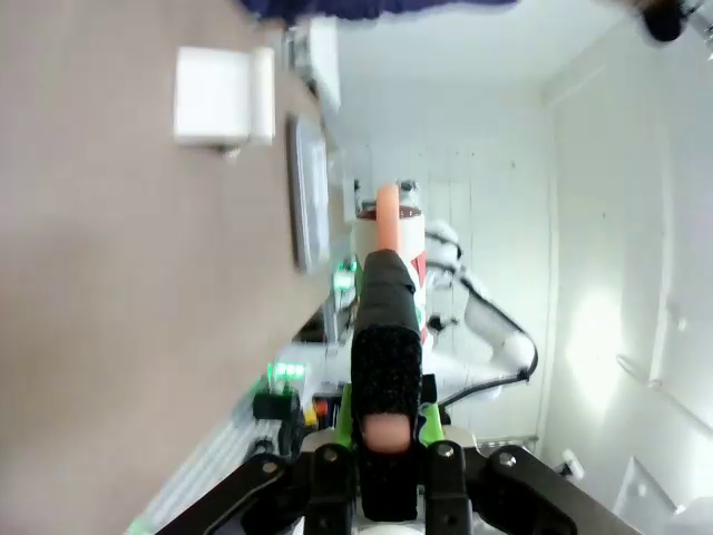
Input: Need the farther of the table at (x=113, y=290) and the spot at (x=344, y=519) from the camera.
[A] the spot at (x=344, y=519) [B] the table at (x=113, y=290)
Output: B
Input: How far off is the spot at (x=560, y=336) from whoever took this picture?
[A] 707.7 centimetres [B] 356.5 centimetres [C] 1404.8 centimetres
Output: B
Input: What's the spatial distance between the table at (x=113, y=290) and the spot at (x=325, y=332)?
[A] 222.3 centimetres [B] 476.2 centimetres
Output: A
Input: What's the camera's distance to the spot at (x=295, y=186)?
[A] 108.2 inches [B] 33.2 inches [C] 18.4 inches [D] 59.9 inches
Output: B
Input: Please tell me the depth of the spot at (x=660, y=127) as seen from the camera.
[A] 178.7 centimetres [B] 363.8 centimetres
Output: A
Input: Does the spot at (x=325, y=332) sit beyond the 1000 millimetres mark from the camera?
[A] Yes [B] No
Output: A
